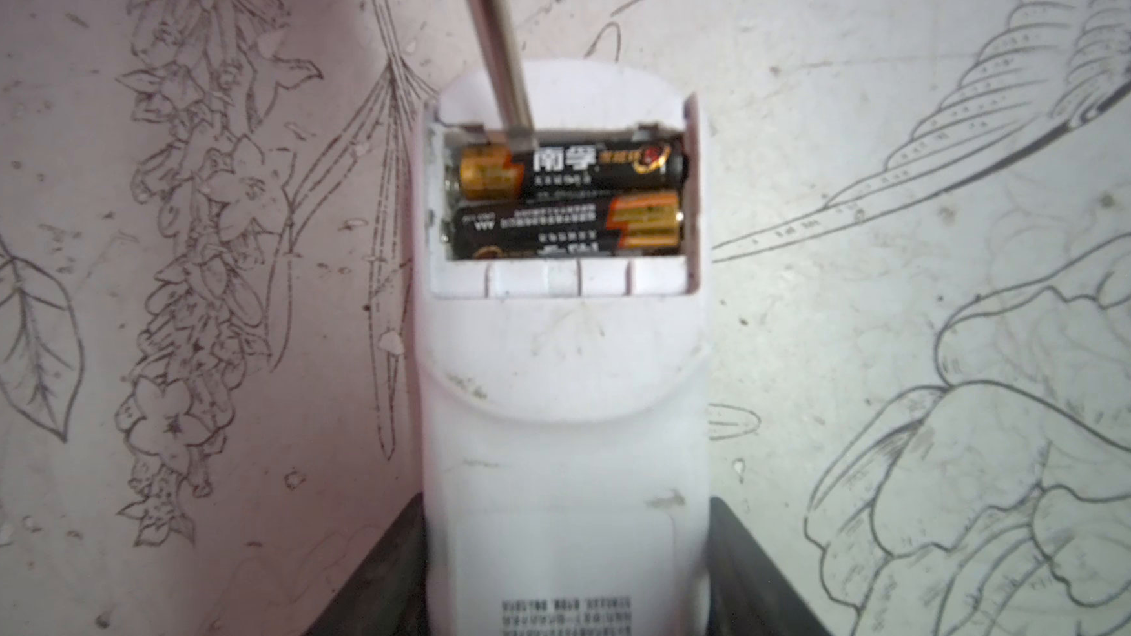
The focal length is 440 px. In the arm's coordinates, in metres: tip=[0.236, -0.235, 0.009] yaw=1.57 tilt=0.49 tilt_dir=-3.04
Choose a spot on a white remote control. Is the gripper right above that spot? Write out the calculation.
White remote control: pixel (561, 433)
Spot straight below the gripper: (563, 527)
Gap right in the image ≈ 0.001 m
Gap up in the image ≈ 0.024 m
Image right, in the arm's axes = (cos(yaw), sin(yaw)) = (cos(1.57), sin(1.57)) = (0.001, 1.000)
Image up, in the arm's axes = (-sin(yaw), cos(yaw)) = (-1.000, 0.001)
Move = gap right · image right + gap up · image up = 0.001 · (0.001, 1.000) + 0.024 · (-1.000, 0.001) = (-0.024, 0.001) m
Goal = tip + move = (0.236, -0.235) + (-0.024, 0.001) = (0.212, -0.234) m
Length of the move = √((-0.024)² + 0.001²) = 0.024 m
Lined up (within 0.02 m)? 0.024 ≥ 0.02, so no
